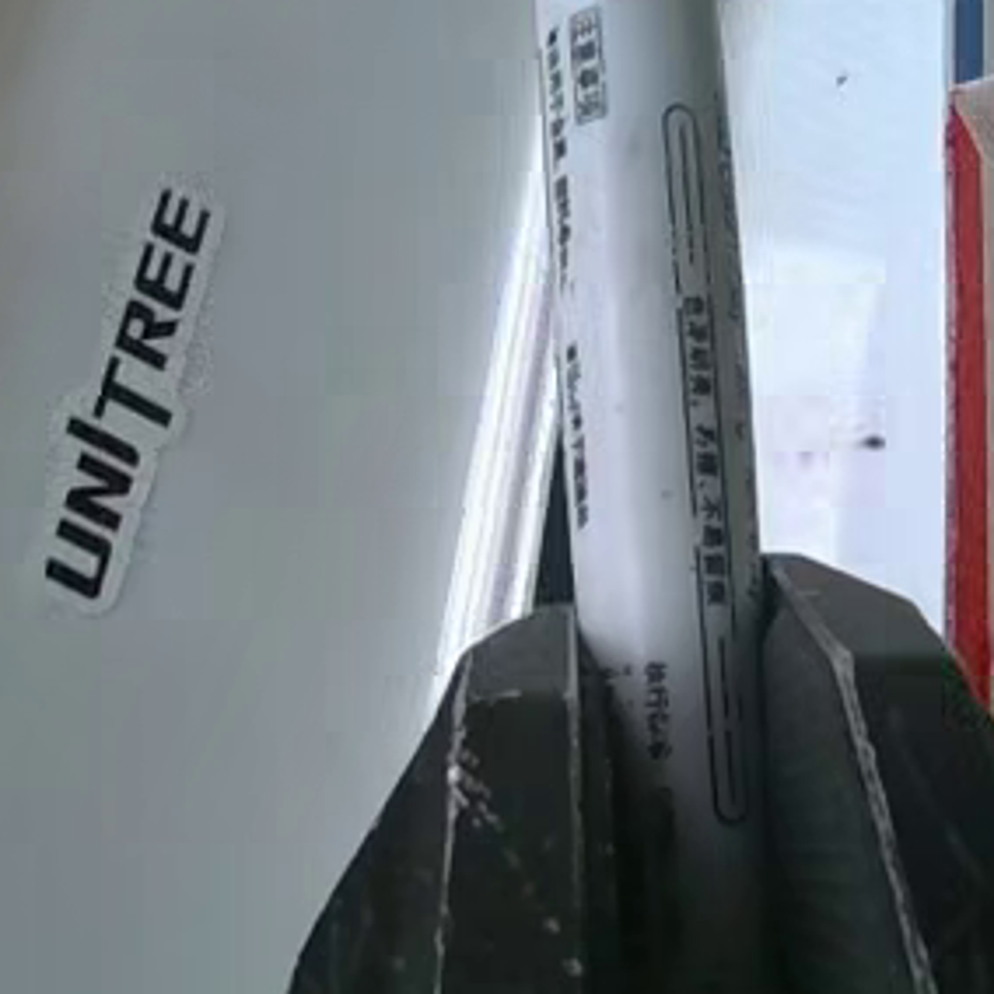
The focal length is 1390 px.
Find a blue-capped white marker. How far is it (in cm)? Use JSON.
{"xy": [645, 425], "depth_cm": 9.3}
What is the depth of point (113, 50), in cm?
18.0
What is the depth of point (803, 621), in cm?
8.6
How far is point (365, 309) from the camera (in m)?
0.18
